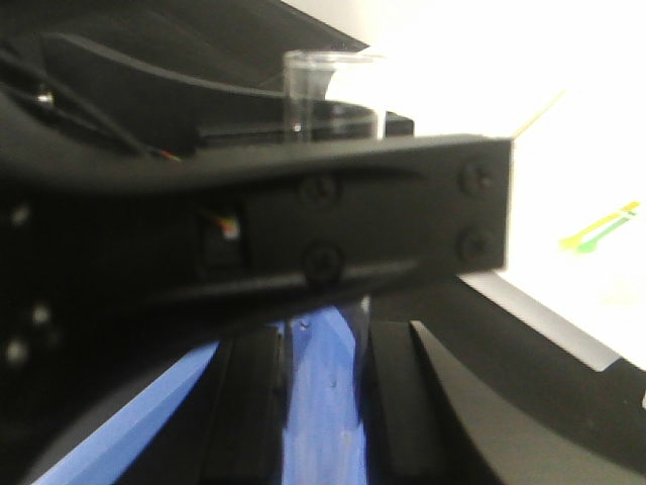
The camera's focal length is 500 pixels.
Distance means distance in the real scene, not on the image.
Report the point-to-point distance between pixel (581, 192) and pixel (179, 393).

They're about 16.5 inches apart.

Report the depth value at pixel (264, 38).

Pixel (264, 38) sits about 29.4 inches away.

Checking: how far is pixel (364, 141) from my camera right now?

That's 2.5 inches.

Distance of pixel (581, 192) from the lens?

It's about 19.6 inches away.

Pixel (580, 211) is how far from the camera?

About 18.8 inches from the camera.

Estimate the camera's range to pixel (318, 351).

It's 4.3 inches away.

